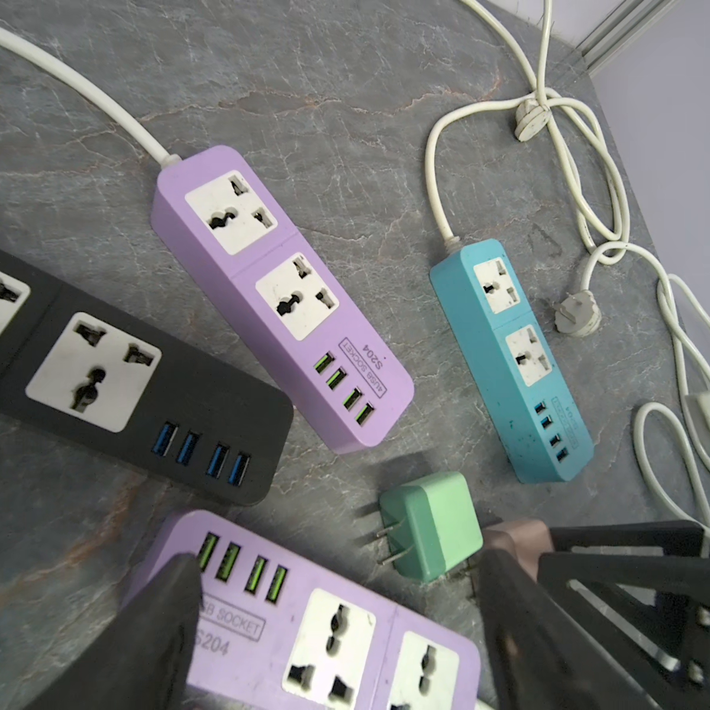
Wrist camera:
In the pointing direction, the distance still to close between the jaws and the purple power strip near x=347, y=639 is 0.036 m.
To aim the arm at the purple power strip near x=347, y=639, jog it 0.007 m right and 0.087 m down.
